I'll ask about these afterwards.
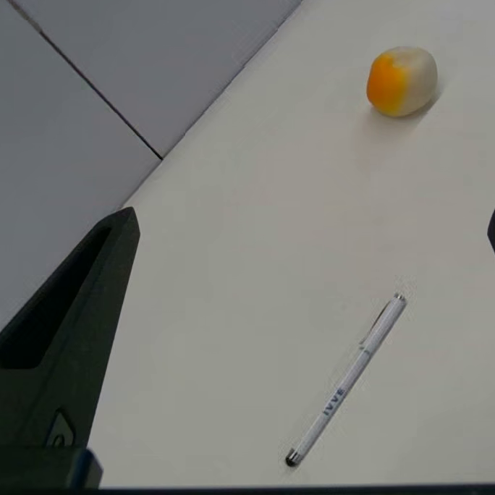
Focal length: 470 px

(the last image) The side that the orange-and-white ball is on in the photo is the right.
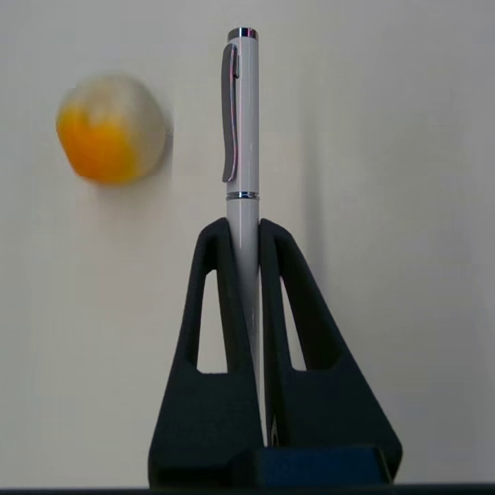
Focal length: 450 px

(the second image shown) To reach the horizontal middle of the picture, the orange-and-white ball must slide right.
